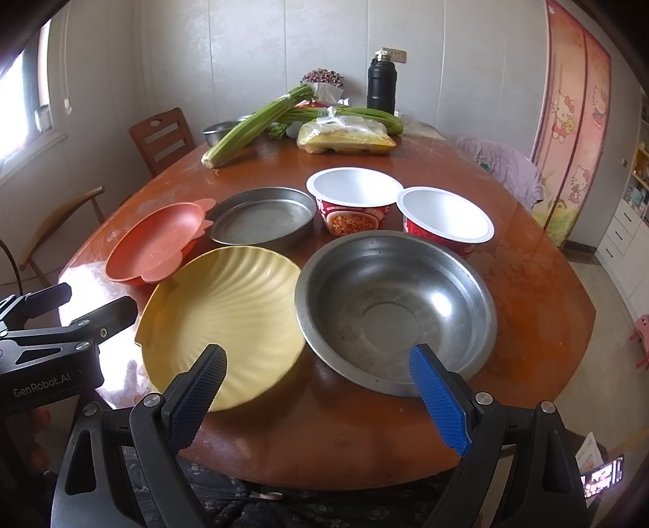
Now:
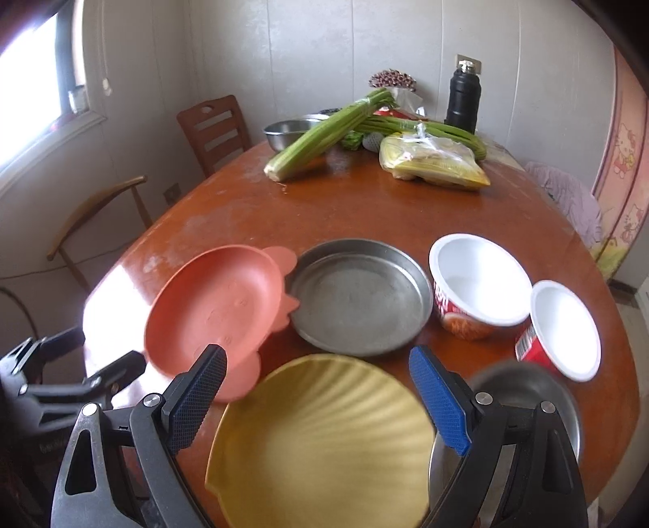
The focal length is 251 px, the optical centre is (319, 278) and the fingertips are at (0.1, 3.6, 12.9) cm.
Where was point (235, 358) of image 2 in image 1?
[164, 259]
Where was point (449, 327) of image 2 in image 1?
[333, 229]
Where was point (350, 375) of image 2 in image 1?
[246, 256]
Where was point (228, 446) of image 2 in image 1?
[157, 319]
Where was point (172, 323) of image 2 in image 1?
[127, 263]
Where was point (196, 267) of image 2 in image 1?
[144, 225]
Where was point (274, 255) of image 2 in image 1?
[200, 203]
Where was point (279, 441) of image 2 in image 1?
[194, 315]
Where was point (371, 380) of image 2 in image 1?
[261, 256]
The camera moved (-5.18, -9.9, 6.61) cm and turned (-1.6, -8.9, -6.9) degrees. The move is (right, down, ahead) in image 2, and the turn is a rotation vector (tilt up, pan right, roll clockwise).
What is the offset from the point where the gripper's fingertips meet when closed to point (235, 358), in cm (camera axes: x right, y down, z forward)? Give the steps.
Same point in image 1: (164, 259)
Lens distortion: too large to triangulate
Depth ≈ 18.0 cm
Right of the camera ≈ -6.5 cm
Down from the camera ≈ 6.2 cm
Offset = (right, down, depth) − fingertips = (-6.5, 6.2, 18.0) − (0.1, 3.6, 12.9) = (-6.6, 2.6, 5.1) cm
Between the fingers? no
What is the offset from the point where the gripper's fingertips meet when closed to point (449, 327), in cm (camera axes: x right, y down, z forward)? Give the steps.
Same point in image 1: (333, 229)
Lens distortion: large, but it has little effect on this depth
Without the rotation = (333, 229) rotated by (1.6, 8.9, 6.9) degrees = (379, 225)
Shift in y = 225 − 327 = -102 px
Pixels from centre = 225 − 278 = -53 px
Depth = (focal length × move down − pixels from centre × move ahead) ÷ shift = (251 × (-9.9) − (-53) × 6.61) ÷ (-102) = (-2484.9 − (-350.33)) ÷ (-102) = -2134.57 ÷ (-102) = 20.9 cm
Right of the camera ≈ 12.1 cm
Down from the camera ≈ 4.6 cm
Offset = (right, down, depth) − fingertips = (12.1, 4.6, 20.9) − (0.1, 3.6, 12.9) = (12.0, 1.0, 8.0) cm
Between the fingers? no
